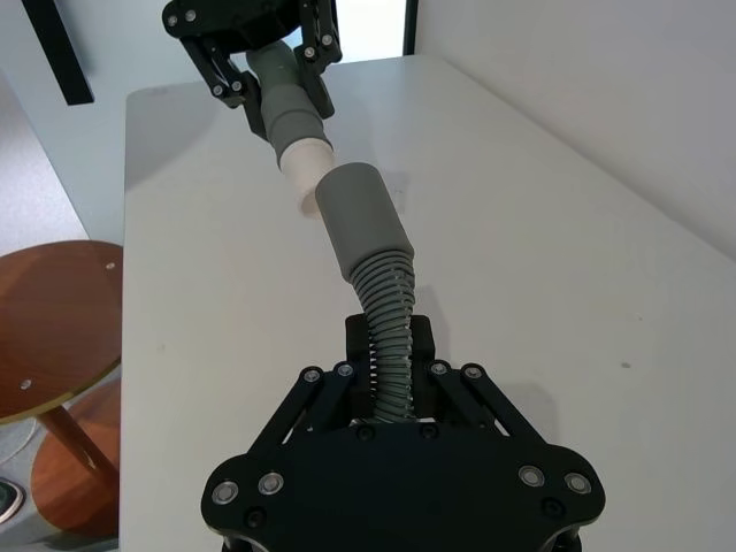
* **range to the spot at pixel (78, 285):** 744 mm
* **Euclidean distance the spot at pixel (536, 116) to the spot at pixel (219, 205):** 458 mm
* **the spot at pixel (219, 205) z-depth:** 468 mm
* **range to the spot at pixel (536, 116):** 642 mm
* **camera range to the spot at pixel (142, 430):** 285 mm
